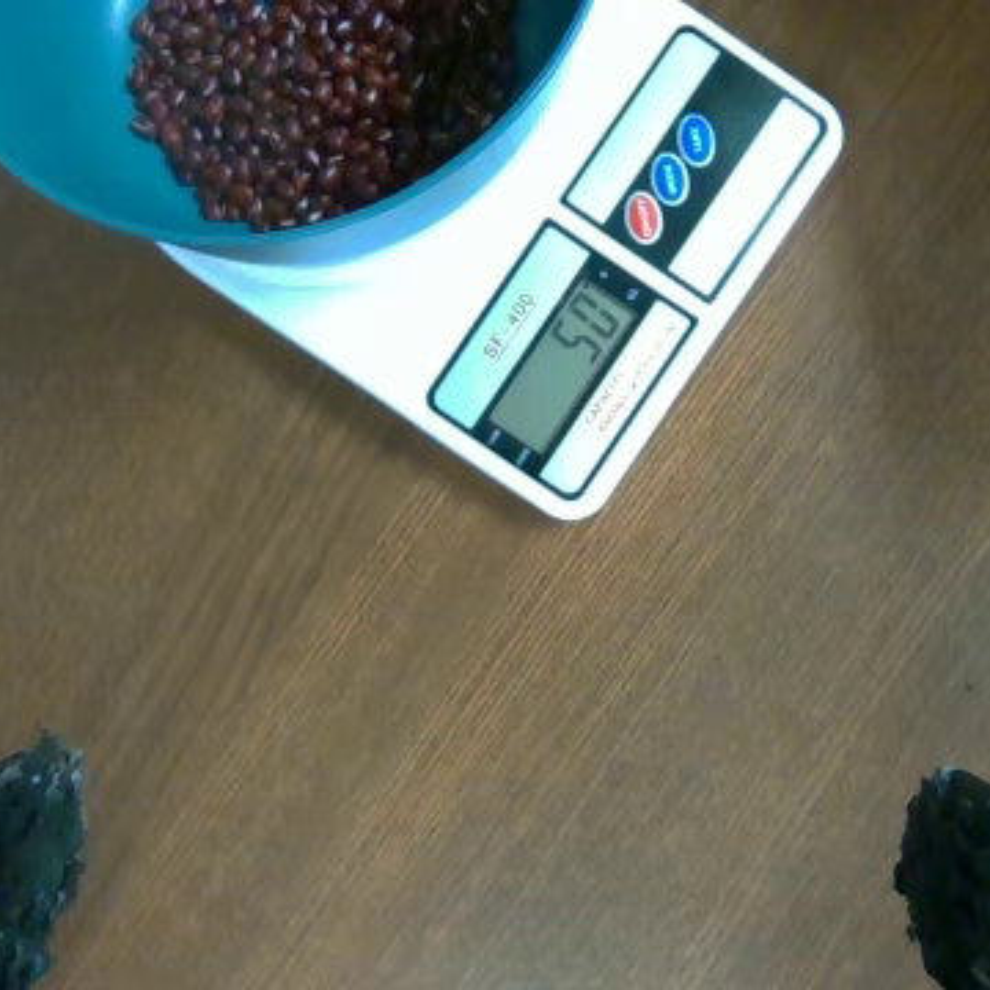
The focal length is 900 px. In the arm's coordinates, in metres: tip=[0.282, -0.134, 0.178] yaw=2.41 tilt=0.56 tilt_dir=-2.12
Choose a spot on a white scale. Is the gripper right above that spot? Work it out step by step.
White scale: pixel (526, 325)
Spot straight below the gripper: (574, 660)
Offset right in the picture: about -0.013 m
Offset up in the picture: about 0.101 m
Picture right, in the arm's axes = (cos(yaw), sin(yaw)) = (cos(2.41), sin(2.41)) = (-0.744, 0.668)
Picture up, in the arm's axes = (-sin(yaw), cos(yaw)) = (-0.668, -0.744)
Move = offset right * picture right + offset up * picture up = -0.013 * (-0.744, 0.668) + 0.101 * (-0.668, -0.744) = (-0.058, -0.084) m
Goal = tip + move = (0.282, -0.134) + (-0.058, -0.084) = (0.224, -0.218) m
Distance to move = sqrt((-0.058)^2 + (-0.084)^2) = 0.102 m
Lined up (within 0.02 m)? 0.102 >= 0.02, so no
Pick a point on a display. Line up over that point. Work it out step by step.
Display: pixel (589, 331)
Spot straight below the gripper: (574, 660)
Offset right in the picture: about 0.005 m
Offset up in the picture: about 0.100 m
Picture right, in the arm's axes = (cos(yaw), sin(yaw)) = (cos(2.41), sin(2.41)) = (-0.744, 0.668)
Picture up, in the arm's axes = (-sin(yaw), cos(yaw)) = (-0.668, -0.744)
Move = offset right * picture right + offset up * picture up = 0.005 * (-0.744, 0.668) + 0.100 * (-0.668, -0.744) = (-0.071, -0.071) m
Goal = tip + move = (0.282, -0.134) + (-0.071, -0.071) = (0.211, -0.205) m
Distance to move = sqrt((-0.071)^2 + (-0.071)^2) = 0.100 m
Already lined up (within 0.02 m)? 0.100 >= 0.02, so no
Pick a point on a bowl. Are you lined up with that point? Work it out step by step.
Bowl: pixel (26, 56)
Spot straight below the gripper: (574, 660)
Offset right in the picture: about -0.139 m
Offset up in the picture: about 0.160 m
Picture right, in the arm's axes = (cos(yaw), sin(yaw)) = (cos(2.41), sin(2.41)) = (-0.744, 0.668)
Picture up, in the arm's axes = (-sin(yaw), cos(yaw)) = (-0.668, -0.744)
Move = offset right * picture right + offset up * picture up = -0.139 * (-0.744, 0.668) + 0.160 * (-0.668, -0.744) = (-0.003, -0.212) m
Goal = tip + move = (0.282, -0.134) + (-0.003, -0.212) = (0.279, -0.346) m
Distance to move = sqrt((-0.003)^2 + (-0.212)^2) = 0.212 m
Lined up (within 0.02 m)? 0.212 >= 0.02, so no
